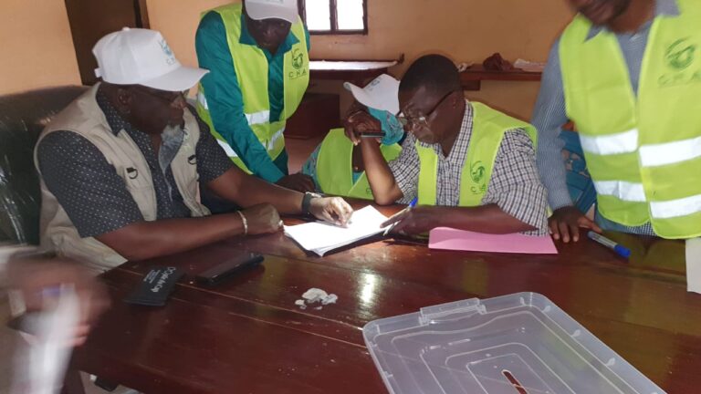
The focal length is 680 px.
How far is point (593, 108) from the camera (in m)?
1.56
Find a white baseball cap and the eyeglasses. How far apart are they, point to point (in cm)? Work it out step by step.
White baseball cap: at (142, 61), depth ≈ 161.8 cm
Eyeglasses: at (421, 118), depth ≈ 167.1 cm
Gap across the image ≈ 67.7 cm
Depth gap = 167.1 − 161.8 = 5.3 cm
Straight-line distance = √(gap across the image² + depth gap²) = √(67.7² + 5.3²) = 67.9 cm
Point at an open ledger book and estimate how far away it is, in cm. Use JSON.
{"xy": [336, 233], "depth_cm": 166.8}
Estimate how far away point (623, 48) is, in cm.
149.9
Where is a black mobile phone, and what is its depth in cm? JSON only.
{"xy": [229, 268], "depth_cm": 147.3}
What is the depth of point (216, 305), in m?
1.36
